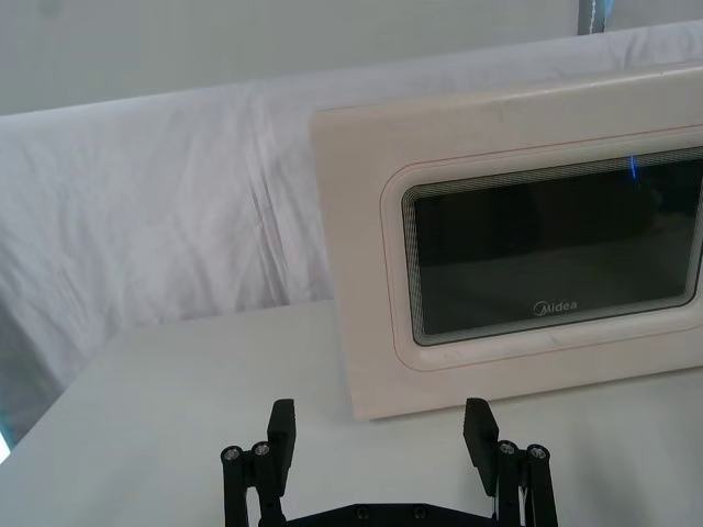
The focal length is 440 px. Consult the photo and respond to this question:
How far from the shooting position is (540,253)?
1.048 feet

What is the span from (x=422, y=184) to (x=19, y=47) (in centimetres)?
87.3

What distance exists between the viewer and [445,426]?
0.360 meters

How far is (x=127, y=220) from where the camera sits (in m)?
0.624

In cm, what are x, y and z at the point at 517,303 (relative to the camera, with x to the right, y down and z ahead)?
(12.5, 3.0, 33.4)

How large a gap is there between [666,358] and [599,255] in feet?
0.387

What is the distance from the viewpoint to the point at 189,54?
798 millimetres

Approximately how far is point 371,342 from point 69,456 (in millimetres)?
302

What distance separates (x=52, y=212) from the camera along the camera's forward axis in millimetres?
614

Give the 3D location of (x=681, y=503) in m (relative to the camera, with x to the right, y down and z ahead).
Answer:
(0.206, 0.151, 0.273)

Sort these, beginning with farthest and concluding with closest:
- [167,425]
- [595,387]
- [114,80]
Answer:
1. [114,80]
2. [167,425]
3. [595,387]

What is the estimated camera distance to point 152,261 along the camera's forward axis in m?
0.645

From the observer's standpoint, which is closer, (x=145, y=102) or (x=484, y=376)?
(x=484, y=376)

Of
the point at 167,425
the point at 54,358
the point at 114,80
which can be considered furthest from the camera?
the point at 114,80

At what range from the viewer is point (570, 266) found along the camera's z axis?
32.7cm

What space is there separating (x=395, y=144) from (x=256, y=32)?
2.170ft

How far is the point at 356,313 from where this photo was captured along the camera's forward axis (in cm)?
31.6

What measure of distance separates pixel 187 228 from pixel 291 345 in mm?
253

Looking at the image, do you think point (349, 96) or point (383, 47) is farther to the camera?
point (383, 47)

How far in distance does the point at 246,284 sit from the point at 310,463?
0.368 meters

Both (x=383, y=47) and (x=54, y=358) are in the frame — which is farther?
(x=383, y=47)

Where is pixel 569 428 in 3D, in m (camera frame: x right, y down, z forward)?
(0.168, 0.128, 0.337)

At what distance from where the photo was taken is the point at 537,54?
0.597 metres
